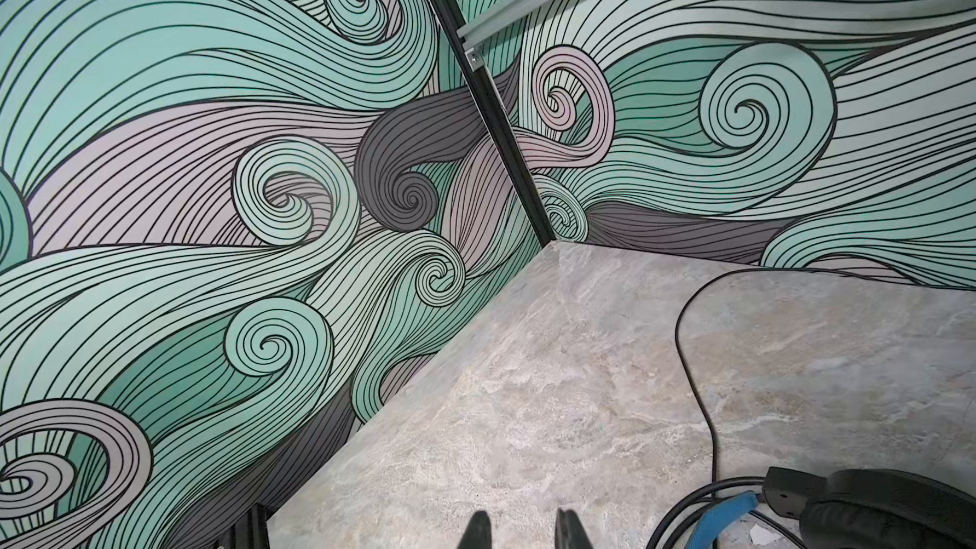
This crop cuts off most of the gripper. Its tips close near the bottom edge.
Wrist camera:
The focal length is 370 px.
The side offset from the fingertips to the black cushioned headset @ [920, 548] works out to 21 cm right.
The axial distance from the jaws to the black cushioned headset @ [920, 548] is 6 cm.
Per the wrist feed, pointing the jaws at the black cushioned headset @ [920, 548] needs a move down.
